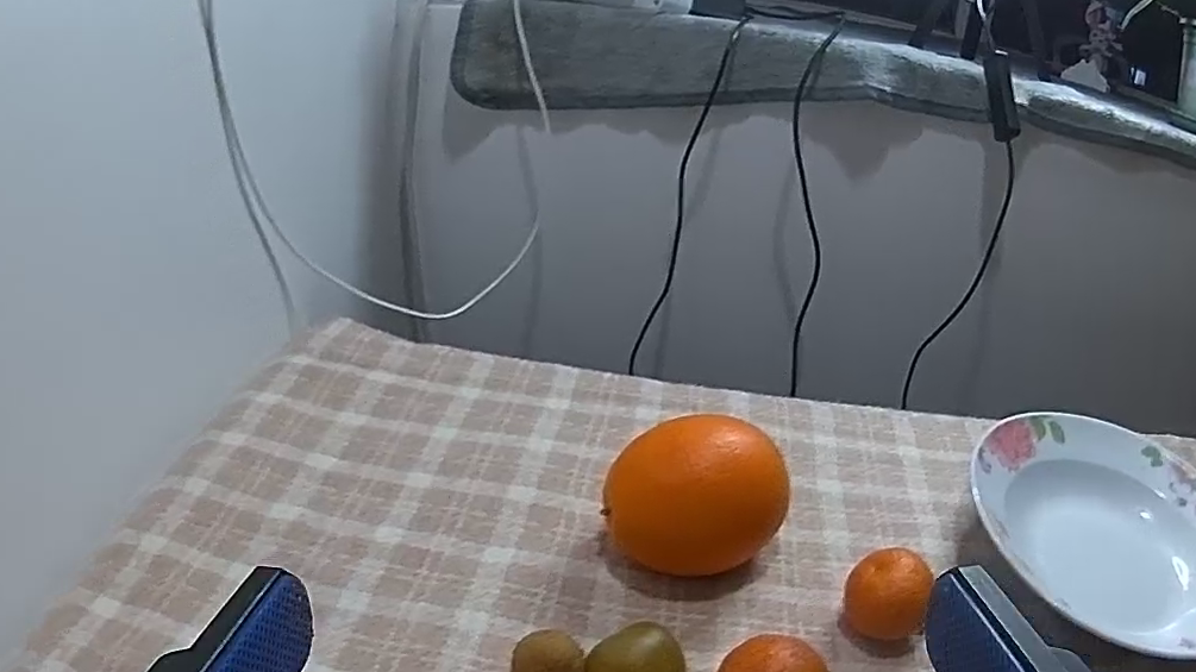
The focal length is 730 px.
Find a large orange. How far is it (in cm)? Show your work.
Location: (696, 490)
Endpoints: (602, 495), (789, 495)
Size in the image = 789 - 602 = 187 px
Real size ≈ 7.4 cm
Distance from the camera = focal length · real size / size in the image = 730 · 7.4 / 187 = 28.9 cm
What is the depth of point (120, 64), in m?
0.231
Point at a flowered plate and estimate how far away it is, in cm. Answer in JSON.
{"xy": [1120, 533], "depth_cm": 31.4}
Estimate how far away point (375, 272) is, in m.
0.551
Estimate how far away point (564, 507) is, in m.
0.322
